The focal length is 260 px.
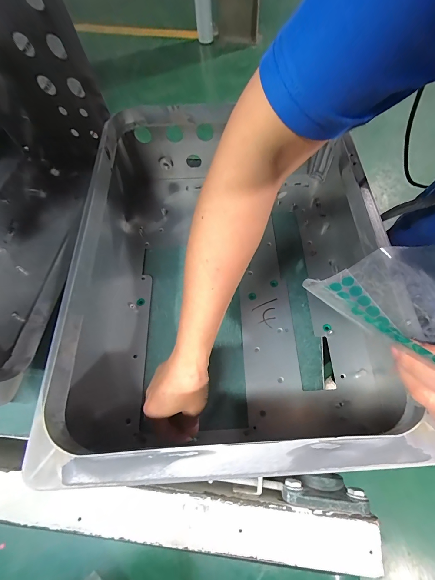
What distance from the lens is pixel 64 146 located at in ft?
1.74

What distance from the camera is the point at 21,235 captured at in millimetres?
459

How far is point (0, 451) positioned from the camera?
30.9 cm

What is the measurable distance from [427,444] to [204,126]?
466 mm

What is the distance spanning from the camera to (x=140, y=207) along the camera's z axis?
1.582ft

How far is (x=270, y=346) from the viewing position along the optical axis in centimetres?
34.5

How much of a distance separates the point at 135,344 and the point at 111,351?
0.098 feet

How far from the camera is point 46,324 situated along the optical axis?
13.89 inches

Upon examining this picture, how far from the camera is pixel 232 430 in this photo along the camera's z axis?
0.30 m

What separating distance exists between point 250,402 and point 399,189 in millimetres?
1642

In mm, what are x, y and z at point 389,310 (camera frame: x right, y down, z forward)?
(151, 19, 220)

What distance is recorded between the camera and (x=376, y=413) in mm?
294

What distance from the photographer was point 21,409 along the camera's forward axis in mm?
335

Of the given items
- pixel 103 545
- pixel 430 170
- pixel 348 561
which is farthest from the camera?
pixel 430 170

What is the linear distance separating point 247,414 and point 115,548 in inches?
7.23

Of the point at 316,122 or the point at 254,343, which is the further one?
the point at 254,343

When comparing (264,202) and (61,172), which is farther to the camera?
(61,172)

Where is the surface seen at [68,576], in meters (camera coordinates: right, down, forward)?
(-0.145, 0.282, 0.248)

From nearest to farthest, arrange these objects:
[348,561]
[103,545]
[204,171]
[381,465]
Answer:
[381,465] < [348,561] < [103,545] < [204,171]

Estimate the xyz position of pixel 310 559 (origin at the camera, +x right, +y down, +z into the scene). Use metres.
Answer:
(0.091, 0.266, 0.233)

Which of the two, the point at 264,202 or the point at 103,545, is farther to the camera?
the point at 103,545

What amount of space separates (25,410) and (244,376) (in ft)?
0.90

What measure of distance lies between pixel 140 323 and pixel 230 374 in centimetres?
14.8
